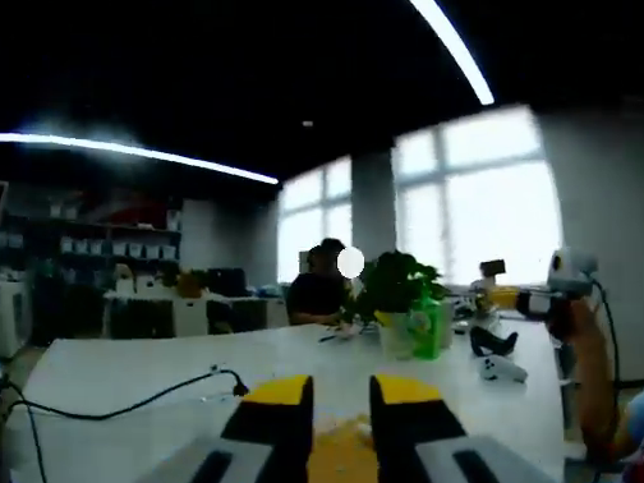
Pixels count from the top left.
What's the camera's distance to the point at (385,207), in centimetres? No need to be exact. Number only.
301
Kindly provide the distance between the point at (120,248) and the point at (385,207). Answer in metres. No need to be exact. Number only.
4.31
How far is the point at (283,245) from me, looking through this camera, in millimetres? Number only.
4498
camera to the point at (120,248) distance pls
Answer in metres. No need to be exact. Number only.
3.67
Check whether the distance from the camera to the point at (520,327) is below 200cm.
yep
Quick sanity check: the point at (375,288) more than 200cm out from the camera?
nope
